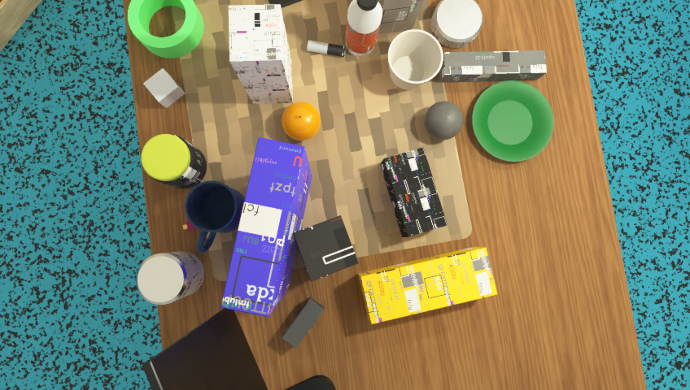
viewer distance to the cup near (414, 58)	0.874 m
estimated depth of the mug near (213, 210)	0.840 m
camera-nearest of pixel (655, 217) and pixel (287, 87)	Pixel (287, 87)
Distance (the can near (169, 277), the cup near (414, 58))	0.537 m
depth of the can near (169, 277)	0.725 m
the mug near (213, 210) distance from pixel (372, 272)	0.283 m
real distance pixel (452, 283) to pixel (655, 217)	1.065 m
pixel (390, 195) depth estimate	0.845 m
